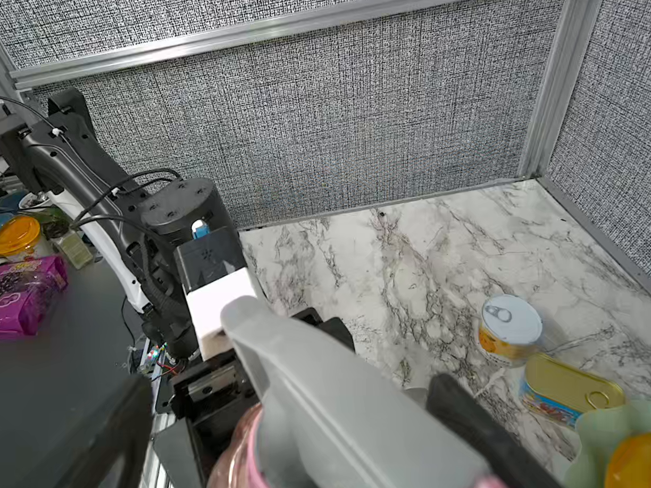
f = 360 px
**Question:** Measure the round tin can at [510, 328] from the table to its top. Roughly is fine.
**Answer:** 0.06 m

